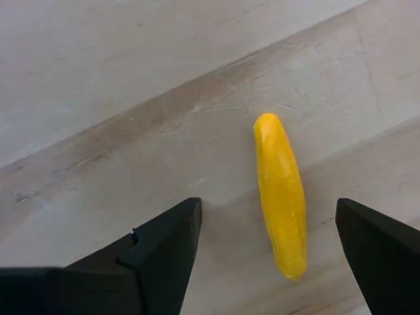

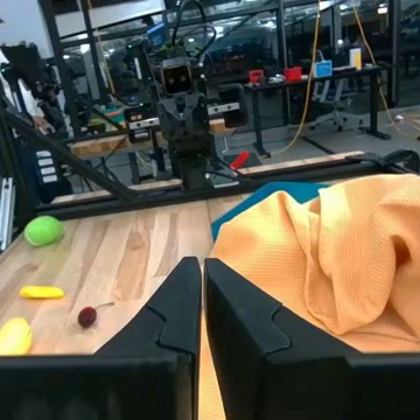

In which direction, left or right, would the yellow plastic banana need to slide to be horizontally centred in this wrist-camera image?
right
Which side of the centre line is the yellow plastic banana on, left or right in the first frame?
right
